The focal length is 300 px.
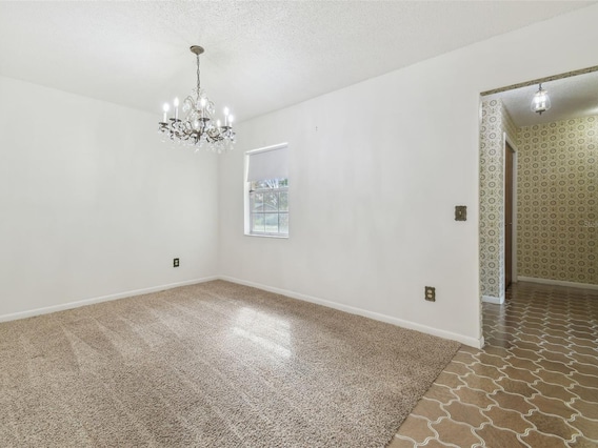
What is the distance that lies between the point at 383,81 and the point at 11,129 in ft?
12.7

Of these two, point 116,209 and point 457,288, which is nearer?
point 457,288

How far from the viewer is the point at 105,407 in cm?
167

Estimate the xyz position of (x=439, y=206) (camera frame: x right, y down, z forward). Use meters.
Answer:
(1.25, -0.16, 2.77)

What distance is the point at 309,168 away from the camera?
3.76m

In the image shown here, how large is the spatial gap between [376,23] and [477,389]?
2.61 m

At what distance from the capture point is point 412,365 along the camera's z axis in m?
2.24

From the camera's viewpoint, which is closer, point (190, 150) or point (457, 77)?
point (457, 77)

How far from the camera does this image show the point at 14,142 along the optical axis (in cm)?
302

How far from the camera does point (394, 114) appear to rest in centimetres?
304

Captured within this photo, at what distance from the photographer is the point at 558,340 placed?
8.92 feet

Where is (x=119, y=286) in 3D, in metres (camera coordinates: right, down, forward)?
(-2.35, 0.82, 3.84)

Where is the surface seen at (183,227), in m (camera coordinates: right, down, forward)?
(-1.76, 0.06, 4.52)

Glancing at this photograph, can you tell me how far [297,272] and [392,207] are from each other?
4.96 ft

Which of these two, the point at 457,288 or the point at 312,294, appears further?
the point at 312,294

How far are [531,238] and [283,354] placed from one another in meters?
4.74

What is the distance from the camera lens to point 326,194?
3589 mm

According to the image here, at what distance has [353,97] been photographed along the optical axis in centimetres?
333

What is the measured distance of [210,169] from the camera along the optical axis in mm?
4838

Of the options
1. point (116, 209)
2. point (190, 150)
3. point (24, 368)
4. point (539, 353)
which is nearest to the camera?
point (24, 368)

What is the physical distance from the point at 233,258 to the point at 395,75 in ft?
10.9

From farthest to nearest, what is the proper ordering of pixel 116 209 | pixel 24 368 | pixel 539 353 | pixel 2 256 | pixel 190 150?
pixel 190 150 → pixel 116 209 → pixel 2 256 → pixel 539 353 → pixel 24 368

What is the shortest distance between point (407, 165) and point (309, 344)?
74.2 inches
